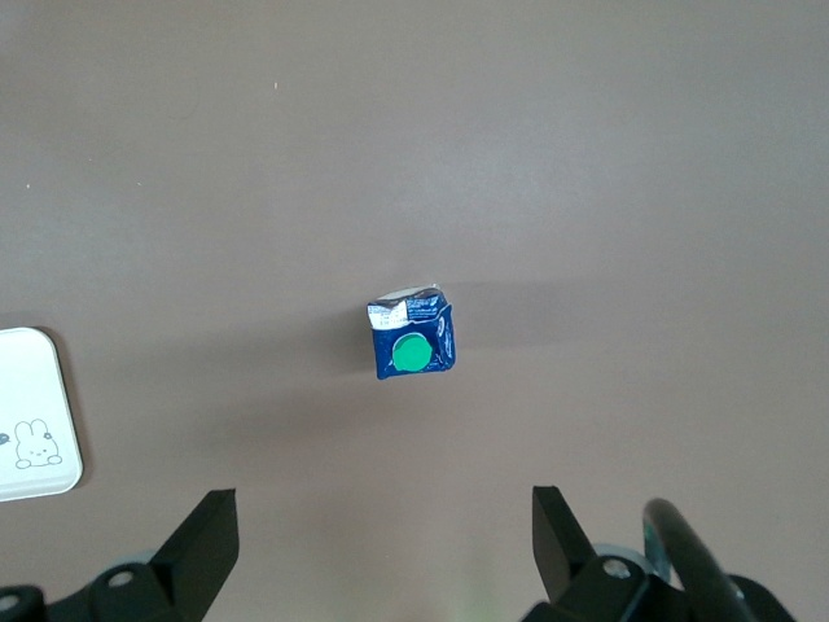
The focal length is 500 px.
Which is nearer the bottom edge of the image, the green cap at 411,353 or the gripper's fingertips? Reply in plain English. The gripper's fingertips are nearer the bottom of the image than the green cap at 411,353.
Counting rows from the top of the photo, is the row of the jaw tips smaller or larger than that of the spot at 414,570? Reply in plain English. The row number is smaller for the jaw tips.
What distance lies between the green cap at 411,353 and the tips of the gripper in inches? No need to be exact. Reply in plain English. Right now, the green cap at 411,353 is 10 in from the gripper tips.
